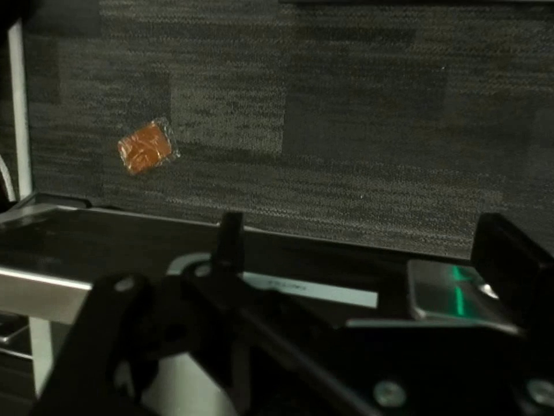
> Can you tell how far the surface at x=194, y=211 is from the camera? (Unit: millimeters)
1133 mm
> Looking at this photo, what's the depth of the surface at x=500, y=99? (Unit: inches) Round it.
35 in
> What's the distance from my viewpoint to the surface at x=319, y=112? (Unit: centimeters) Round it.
100 cm
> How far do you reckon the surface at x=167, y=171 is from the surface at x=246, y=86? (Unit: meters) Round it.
0.31 m
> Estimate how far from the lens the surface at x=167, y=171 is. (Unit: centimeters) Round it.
113 cm
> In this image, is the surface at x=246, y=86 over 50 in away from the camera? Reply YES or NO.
NO
